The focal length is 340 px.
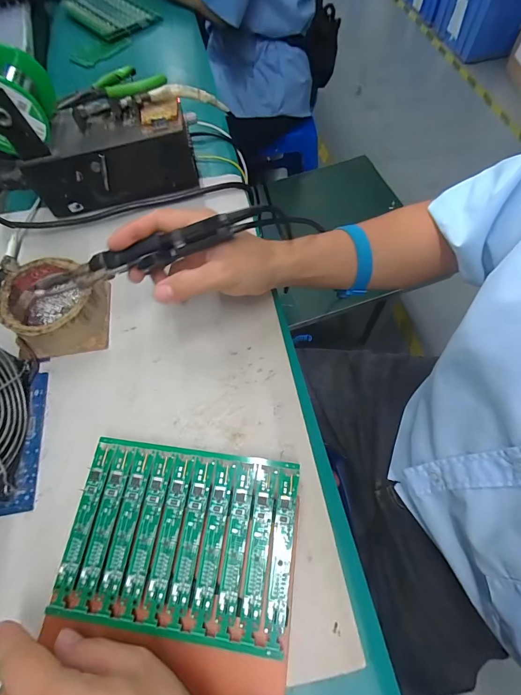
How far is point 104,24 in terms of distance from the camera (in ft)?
1.964

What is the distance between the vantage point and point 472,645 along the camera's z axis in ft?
1.271

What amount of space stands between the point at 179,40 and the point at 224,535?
30.05 inches

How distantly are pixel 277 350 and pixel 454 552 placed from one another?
10.75 inches

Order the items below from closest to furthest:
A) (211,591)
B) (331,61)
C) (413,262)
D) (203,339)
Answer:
1. (211,591)
2. (203,339)
3. (413,262)
4. (331,61)

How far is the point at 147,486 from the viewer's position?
0.269 m

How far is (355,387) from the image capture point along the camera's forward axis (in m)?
0.524

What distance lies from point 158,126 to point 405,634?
61.3cm

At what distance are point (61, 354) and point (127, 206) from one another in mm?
193

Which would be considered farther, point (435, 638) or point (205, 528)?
point (435, 638)

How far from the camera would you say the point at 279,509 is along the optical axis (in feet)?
0.846

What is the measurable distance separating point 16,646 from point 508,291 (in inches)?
15.95

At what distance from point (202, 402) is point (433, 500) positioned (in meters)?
0.263

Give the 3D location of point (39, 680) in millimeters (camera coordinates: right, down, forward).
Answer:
(-113, 169, 174)

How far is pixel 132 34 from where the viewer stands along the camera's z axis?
1.940 ft

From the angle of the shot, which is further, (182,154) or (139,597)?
(182,154)

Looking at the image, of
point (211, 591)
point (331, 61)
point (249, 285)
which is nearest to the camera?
point (211, 591)

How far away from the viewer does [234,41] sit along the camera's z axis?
76.2cm

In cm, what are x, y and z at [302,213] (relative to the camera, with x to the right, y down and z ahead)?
(10.5, -33.2, 84.9)

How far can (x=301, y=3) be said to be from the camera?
0.742m

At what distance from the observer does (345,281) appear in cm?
36.3

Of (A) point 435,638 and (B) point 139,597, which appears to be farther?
(A) point 435,638

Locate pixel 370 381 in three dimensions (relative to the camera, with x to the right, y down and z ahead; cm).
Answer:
(16.8, 5.1, 52.5)
